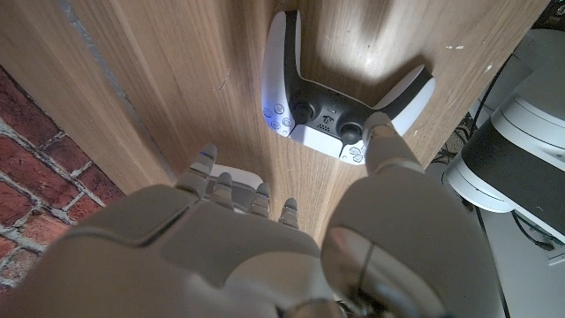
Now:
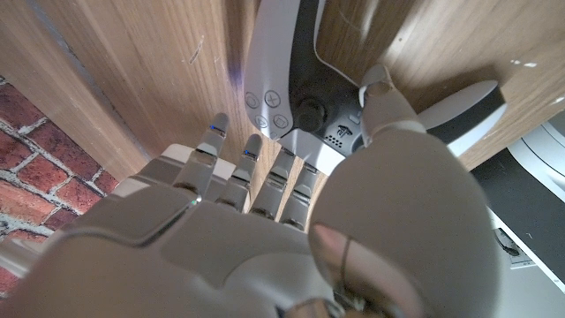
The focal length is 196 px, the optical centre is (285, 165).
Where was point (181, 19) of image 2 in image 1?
[214, 59]
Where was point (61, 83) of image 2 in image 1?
[112, 126]
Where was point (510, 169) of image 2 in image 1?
[504, 148]
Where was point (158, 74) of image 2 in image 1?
[193, 104]
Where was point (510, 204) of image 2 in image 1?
[514, 181]
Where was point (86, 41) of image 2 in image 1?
[140, 88]
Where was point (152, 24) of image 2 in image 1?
[192, 66]
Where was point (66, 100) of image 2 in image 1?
[113, 141]
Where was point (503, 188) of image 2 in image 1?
[503, 167]
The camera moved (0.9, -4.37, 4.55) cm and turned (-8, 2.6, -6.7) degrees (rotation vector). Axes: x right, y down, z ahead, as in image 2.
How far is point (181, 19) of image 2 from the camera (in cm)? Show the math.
Match in image 1: (214, 59)
Lens distortion: small, but non-square pixels can throw off triangulation
Depth by eye ≈ 16.7 cm
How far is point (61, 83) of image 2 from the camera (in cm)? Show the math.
Match in image 1: (112, 126)
Lens distortion: small, but non-square pixels can throw off triangulation
Depth by eye ≈ 31.4 cm
